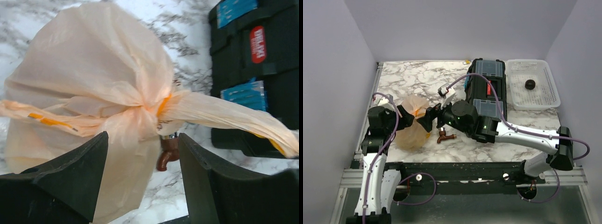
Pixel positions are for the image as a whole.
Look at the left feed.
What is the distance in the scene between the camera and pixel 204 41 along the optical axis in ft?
1.621

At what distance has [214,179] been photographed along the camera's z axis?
0.069 meters

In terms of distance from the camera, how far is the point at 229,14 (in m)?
0.403

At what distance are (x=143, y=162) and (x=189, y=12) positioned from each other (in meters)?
0.452

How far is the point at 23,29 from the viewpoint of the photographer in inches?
11.62

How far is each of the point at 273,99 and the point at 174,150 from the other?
0.646 ft

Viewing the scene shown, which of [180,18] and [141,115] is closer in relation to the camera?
[141,115]

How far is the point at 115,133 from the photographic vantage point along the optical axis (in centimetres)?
16.8

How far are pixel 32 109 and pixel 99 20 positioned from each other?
118 mm

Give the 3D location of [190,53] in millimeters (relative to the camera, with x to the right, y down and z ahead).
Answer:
(100, -153, 461)

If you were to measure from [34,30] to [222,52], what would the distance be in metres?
0.397

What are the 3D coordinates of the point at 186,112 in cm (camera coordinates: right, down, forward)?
(3.3, -0.2, 16.8)

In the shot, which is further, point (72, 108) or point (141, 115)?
point (72, 108)

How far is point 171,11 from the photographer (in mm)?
455

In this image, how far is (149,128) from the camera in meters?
0.169

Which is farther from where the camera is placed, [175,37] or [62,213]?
[175,37]

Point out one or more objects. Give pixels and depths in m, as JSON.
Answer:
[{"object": "plastic bag", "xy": [94, 70], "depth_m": 0.194}, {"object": "black toolbox", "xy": [252, 70], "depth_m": 0.342}, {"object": "brown tap", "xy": [167, 154], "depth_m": 0.358}]

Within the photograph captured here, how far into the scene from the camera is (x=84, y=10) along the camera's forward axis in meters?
0.211
